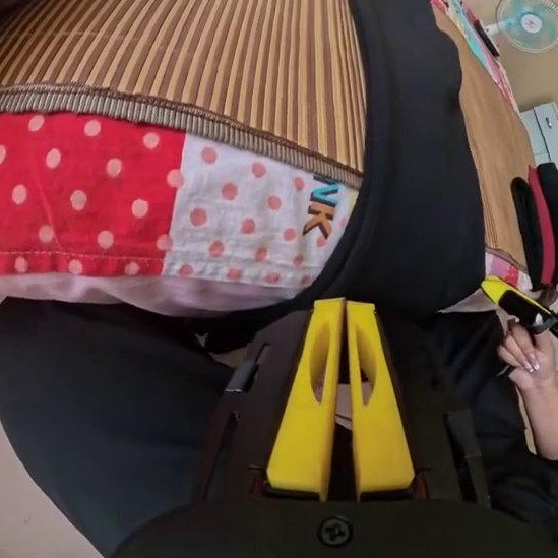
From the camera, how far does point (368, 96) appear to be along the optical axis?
10.23 inches

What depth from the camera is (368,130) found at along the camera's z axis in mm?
249

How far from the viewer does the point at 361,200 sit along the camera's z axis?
0.236 m

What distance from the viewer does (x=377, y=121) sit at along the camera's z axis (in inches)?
9.72
